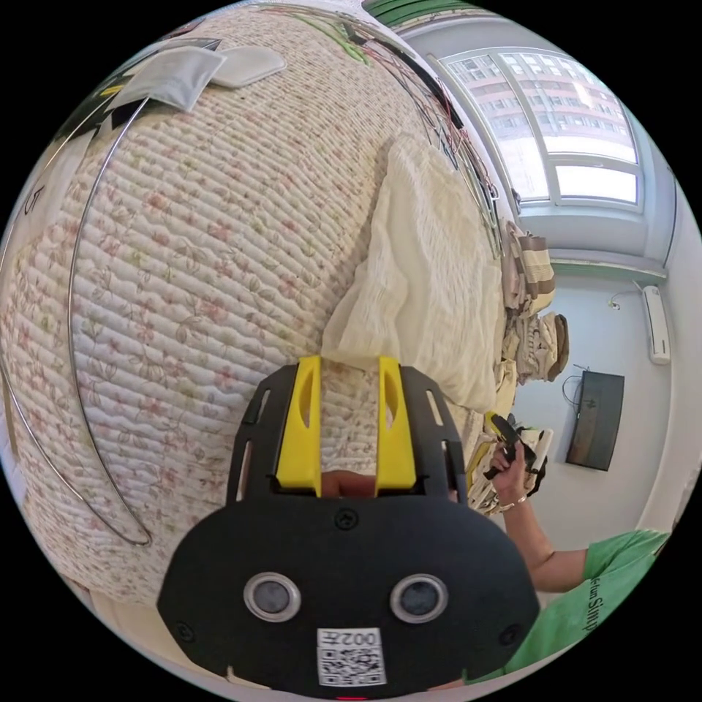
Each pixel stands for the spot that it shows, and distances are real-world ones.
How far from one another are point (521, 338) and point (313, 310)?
1016mm

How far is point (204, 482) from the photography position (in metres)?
0.11

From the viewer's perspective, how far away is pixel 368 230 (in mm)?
196

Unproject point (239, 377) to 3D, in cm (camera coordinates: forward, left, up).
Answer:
(12.4, 7.7, -1.3)

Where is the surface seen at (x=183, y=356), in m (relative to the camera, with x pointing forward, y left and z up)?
(0.098, 0.104, 0.001)

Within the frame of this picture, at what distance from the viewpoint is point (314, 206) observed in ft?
0.49

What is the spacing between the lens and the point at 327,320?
17.7cm

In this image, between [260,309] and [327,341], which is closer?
[260,309]

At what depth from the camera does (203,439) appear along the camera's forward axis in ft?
0.35

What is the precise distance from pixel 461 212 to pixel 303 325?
1.237ft

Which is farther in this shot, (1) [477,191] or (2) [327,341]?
(1) [477,191]

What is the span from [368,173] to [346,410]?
271mm

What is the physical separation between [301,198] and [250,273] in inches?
3.21

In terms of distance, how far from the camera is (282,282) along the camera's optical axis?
0.14m

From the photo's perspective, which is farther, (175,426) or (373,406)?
(373,406)

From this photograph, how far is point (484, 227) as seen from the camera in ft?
1.73

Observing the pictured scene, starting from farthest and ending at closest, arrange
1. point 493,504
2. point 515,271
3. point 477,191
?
point 515,271 > point 493,504 > point 477,191

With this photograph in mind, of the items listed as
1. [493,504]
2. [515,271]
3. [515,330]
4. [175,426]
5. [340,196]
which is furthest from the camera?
[515,330]

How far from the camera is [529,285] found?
646mm

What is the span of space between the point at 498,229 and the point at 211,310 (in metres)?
0.90

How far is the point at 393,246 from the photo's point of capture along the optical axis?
0.657ft

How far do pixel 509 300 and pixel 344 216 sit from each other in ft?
2.98

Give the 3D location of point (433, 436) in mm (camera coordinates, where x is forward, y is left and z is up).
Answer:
(75, -31, -31)
